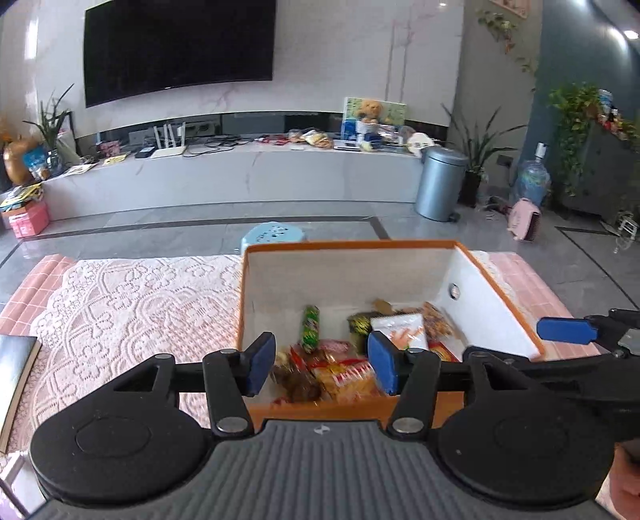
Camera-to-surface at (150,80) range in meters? The depth is 1.21 m.
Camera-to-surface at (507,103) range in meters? The depth is 1.62 m.
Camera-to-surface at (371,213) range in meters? The depth is 1.61 m.
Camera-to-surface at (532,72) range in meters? The depth is 1.45 m.
